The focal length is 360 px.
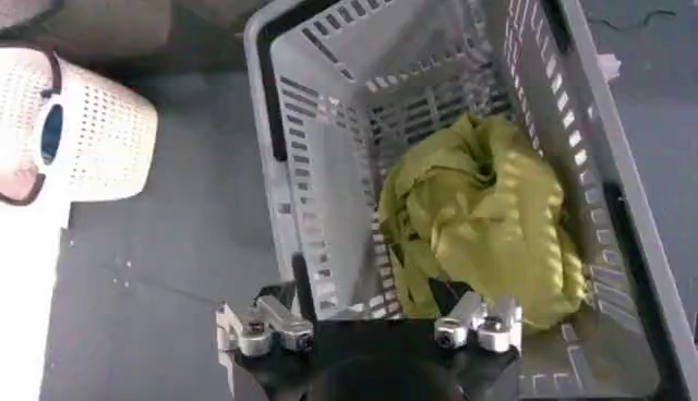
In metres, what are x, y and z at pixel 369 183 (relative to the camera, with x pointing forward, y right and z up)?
(0.531, 0.028, 0.032)

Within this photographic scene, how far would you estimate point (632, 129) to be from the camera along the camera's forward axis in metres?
0.440

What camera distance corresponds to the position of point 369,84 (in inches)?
21.39

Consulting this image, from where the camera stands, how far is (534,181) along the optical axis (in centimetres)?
34.0

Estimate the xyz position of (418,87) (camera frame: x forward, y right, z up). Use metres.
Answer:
(0.541, 0.103, 0.177)

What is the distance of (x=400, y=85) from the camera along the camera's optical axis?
0.539 metres

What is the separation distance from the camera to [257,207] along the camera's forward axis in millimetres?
629

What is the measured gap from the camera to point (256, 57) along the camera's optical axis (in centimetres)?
38.8

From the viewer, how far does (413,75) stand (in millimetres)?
537

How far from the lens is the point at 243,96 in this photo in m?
0.658

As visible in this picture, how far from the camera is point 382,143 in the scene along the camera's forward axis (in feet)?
1.851
